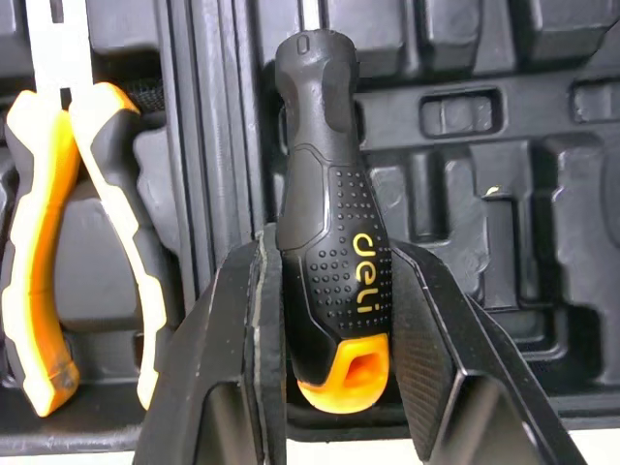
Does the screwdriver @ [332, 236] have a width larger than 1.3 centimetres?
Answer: Yes
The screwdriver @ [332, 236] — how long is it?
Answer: 9.1 centimetres
